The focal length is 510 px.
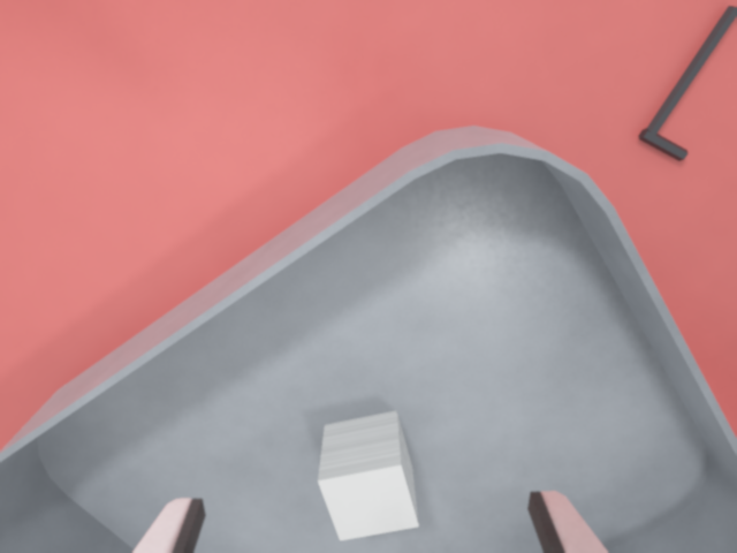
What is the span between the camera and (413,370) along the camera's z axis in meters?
0.258

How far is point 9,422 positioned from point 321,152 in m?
0.224

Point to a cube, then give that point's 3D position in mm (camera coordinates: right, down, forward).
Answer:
[367,476], at (0, 92, 234)

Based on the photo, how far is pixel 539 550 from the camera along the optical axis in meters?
0.308

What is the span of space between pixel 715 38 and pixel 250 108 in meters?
0.185

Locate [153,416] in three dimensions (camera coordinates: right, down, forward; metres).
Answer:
(-0.113, 0.074, 0.269)

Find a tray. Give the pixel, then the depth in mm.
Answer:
[417,327], 248 mm

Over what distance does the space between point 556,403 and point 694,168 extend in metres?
0.129

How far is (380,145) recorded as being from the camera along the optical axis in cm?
21.8

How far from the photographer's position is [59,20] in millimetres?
199

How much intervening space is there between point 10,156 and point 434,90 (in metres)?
0.183

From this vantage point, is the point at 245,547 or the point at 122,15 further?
the point at 245,547

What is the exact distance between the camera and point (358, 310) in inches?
9.64

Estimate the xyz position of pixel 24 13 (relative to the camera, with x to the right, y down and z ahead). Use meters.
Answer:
(-0.133, -0.102, 0.198)

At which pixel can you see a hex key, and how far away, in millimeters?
(682, 86), 204 millimeters

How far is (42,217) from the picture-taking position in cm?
23.0

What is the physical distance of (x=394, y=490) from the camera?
237 millimetres

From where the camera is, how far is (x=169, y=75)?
20.7 centimetres

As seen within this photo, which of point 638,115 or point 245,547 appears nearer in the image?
point 638,115

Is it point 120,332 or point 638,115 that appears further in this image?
point 120,332
